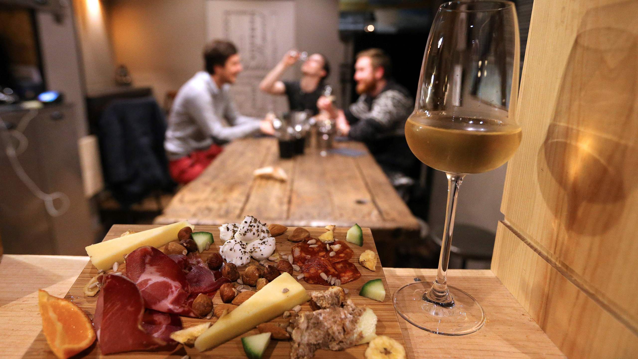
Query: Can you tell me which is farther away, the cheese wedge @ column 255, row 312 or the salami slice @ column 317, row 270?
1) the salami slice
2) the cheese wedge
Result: 1
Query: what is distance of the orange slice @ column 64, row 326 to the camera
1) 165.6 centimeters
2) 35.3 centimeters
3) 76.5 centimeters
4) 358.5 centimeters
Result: 2
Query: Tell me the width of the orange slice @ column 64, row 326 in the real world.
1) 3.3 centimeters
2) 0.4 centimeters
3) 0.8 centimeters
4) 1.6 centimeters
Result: 1
